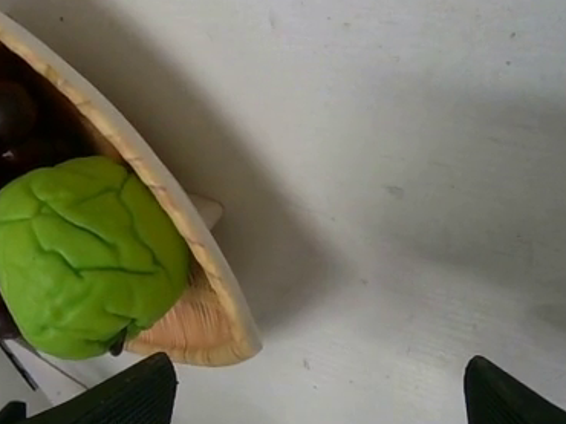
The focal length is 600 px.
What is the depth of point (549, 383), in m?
0.177
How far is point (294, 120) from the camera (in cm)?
17.2
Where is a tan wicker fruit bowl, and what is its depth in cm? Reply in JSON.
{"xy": [210, 328], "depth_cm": 25.1}
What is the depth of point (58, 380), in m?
0.653
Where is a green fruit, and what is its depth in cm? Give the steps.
Position in the image: (87, 256)
Opposite edges: (41, 170), (129, 337)
Size in pixels = √((129 − 41)² + (337 − 170)²) = 189 px
True size ≈ 6.5 cm
Distance = focal length × true size / size in pixels = 600 × 6.5 / 189 = 20.6 cm
